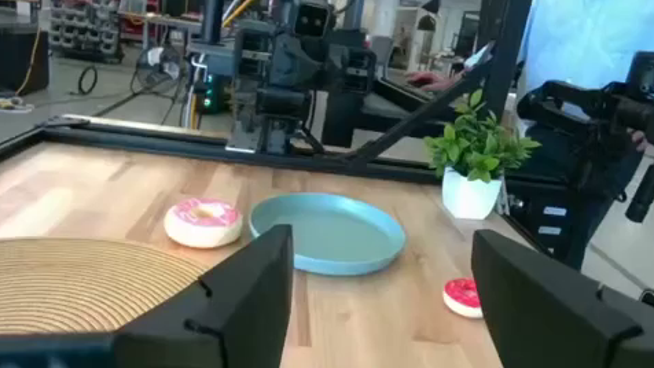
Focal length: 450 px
camera-nearest of the spot at pixel (307, 208) and the spot at pixel (62, 50): spot at pixel (307, 208)
direct distance the spot at pixel (62, 50)–the spot at pixel (114, 2) (cm): 64
farther target (the spot at pixel (114, 2), the spot at pixel (289, 22)): spot at pixel (114, 2)
distance camera to the spot at pixel (89, 232) (cm): 45
camera range to the spot at pixel (477, 217) (cm): 61
range to the spot at pixel (429, 342) (cm): 37
